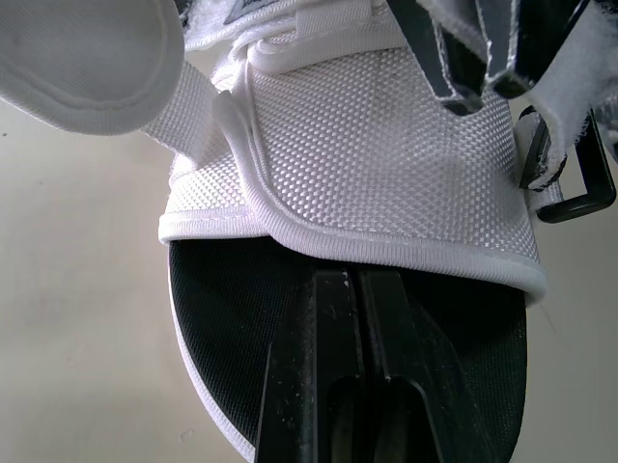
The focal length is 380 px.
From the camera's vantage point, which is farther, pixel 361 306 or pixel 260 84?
pixel 260 84

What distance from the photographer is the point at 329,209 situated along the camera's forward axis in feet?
0.297

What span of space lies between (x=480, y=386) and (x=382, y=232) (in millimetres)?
45

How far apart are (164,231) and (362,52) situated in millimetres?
75

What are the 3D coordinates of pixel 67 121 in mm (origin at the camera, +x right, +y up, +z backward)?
(-49, 22, -75)

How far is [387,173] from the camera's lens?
92mm

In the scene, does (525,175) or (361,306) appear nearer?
(361,306)

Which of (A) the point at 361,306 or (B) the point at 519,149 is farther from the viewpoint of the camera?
(B) the point at 519,149

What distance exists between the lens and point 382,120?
0.316 ft

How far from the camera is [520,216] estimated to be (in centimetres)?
9.8

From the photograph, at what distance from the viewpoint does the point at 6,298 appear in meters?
0.128

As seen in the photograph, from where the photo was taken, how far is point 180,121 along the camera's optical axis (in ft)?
0.327

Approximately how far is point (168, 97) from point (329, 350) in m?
0.069

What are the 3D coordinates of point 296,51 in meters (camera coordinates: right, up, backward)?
(-0.004, 0.050, -0.104)

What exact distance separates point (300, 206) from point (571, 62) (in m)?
0.060

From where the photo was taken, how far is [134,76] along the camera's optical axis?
82mm

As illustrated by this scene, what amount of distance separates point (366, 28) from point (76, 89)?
0.234 feet

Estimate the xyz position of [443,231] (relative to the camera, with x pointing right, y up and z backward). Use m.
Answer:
(0.031, 0.000, -0.088)

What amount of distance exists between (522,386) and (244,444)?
70 millimetres

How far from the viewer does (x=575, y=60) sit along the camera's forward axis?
0.220 ft

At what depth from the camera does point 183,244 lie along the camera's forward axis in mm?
110
